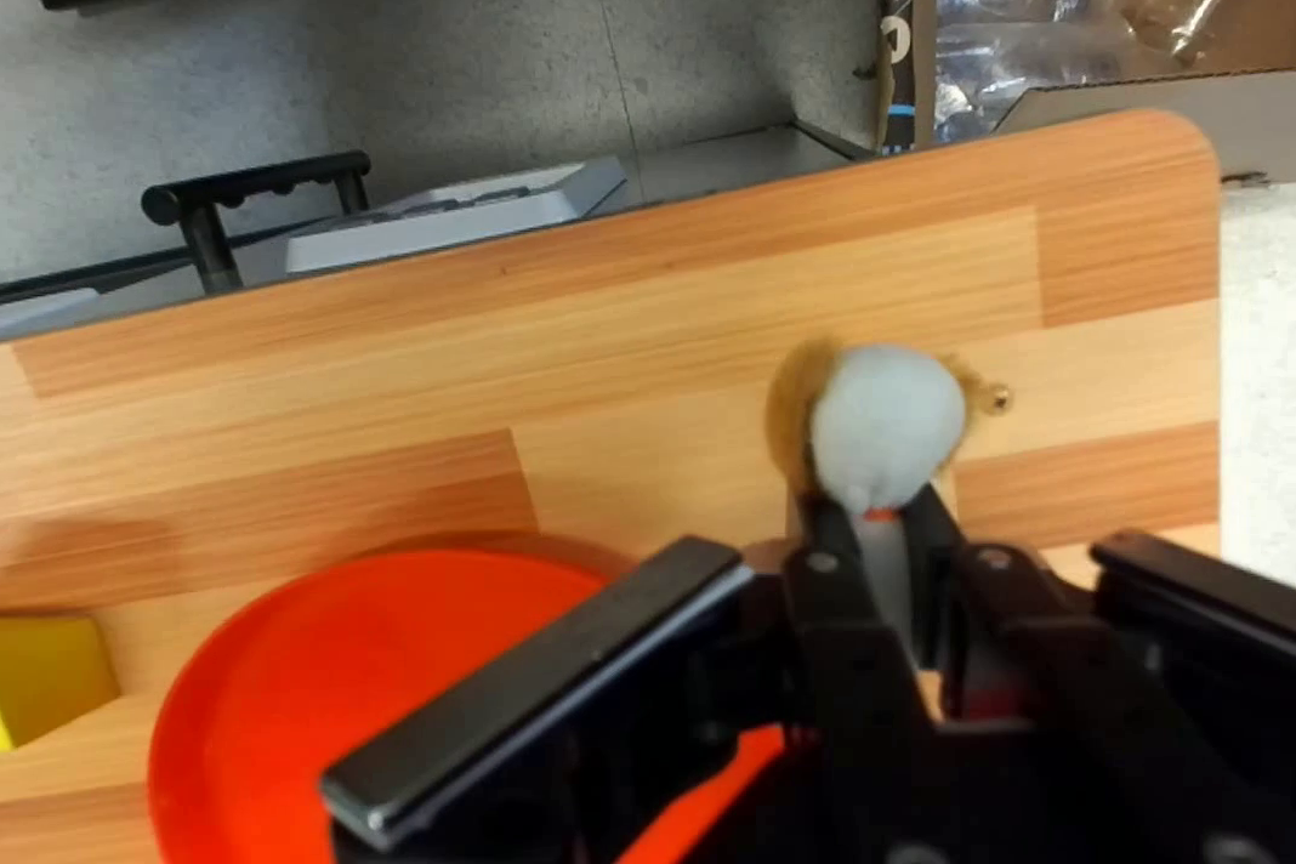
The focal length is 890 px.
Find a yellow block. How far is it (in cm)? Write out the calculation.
Location: (23, 665)
Endpoints: (29, 618), (29, 740)
Size in the image = 740 - 618 = 122 px
Physical size ~ 3.2 cm
Distance from the camera = focal length * physical size / size in the image = 890 * 3.2 / 122 = 23.3 cm
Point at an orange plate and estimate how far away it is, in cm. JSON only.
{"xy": [347, 647], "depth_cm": 24.5}
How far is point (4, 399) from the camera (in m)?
0.23
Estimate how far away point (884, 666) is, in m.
0.10
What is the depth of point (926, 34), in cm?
42.6
